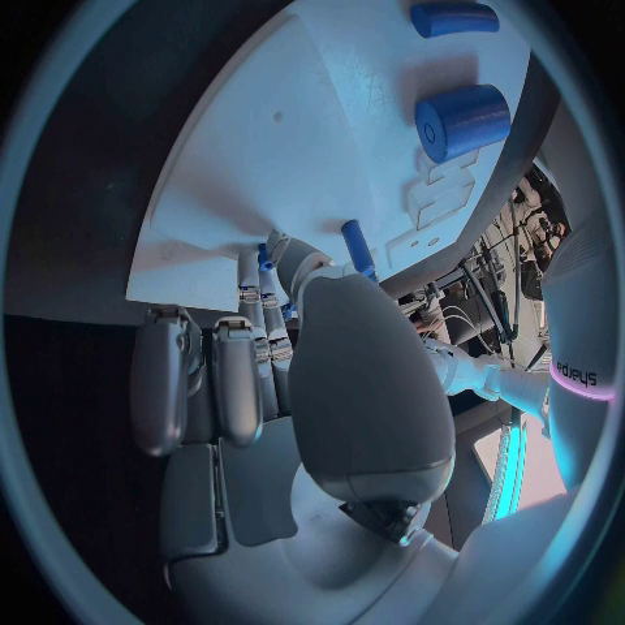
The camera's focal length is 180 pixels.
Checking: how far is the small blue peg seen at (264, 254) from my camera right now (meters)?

0.124 m

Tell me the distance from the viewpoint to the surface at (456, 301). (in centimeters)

123.4 cm

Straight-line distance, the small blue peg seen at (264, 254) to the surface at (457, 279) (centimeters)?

167.3 cm

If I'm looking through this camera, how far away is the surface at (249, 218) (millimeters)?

108 mm

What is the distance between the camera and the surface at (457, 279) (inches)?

45.5 in

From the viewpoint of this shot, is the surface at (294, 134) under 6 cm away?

no

